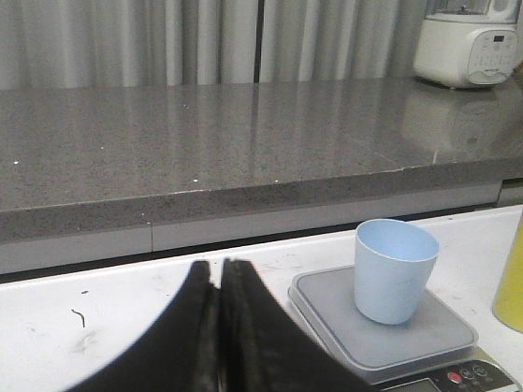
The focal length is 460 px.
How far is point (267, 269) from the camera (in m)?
0.598
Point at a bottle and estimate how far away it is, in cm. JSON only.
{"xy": [507, 307], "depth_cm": 50.7}
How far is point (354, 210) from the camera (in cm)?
69.2
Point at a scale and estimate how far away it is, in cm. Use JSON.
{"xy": [426, 359], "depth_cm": 42.1}
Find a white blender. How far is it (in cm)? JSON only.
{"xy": [468, 38], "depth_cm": 112.1}
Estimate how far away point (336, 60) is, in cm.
129.6
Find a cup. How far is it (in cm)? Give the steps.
Pixel: (386, 282)
Edges: (371, 319), (403, 222)
Apparent size = √((403 − 371)² + (319 − 222)²) = 102 px
True size ≈ 10.3 cm
Distance from the camera = focal length × true size / apparent size = 460 × 10.3 / 102 = 46.5 cm
